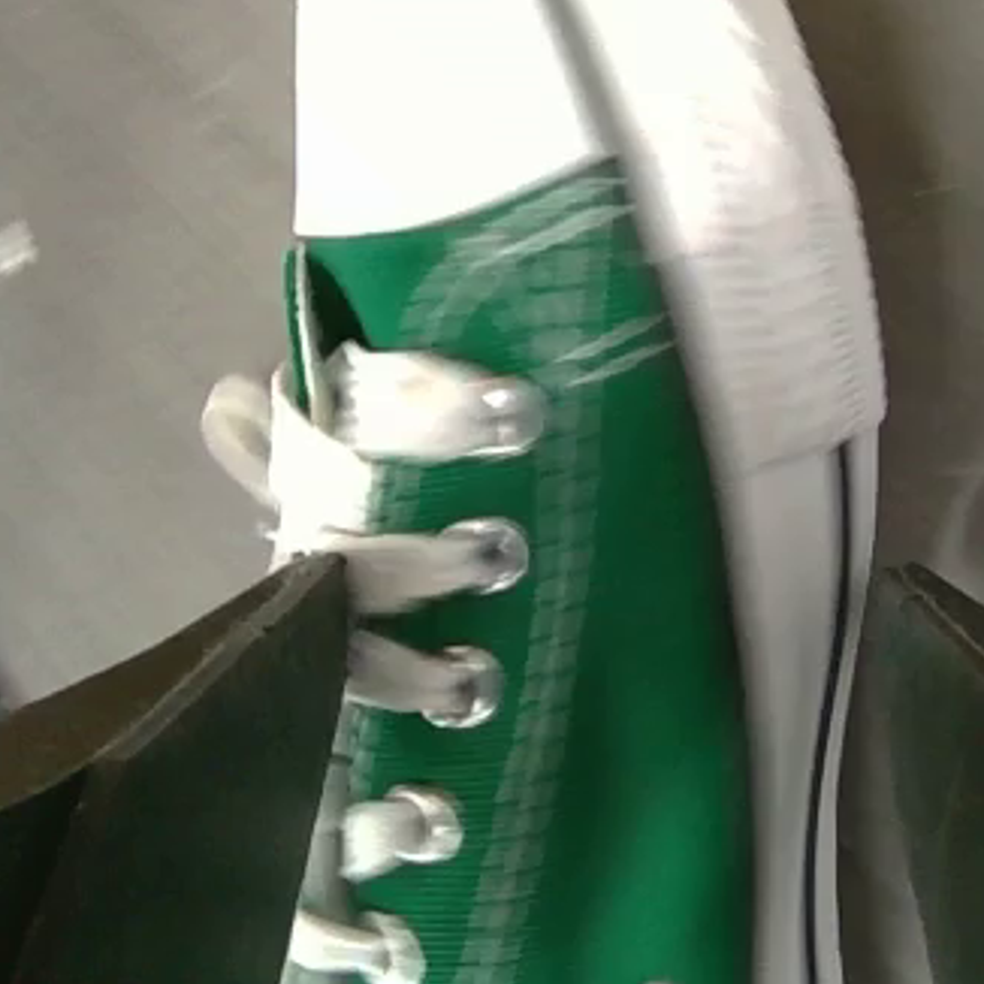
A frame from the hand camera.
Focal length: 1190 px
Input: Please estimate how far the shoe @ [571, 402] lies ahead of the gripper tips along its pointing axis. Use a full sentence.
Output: The axial distance from the jaws to the shoe @ [571, 402] is 5 millimeters.
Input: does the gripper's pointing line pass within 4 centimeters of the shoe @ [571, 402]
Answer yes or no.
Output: yes
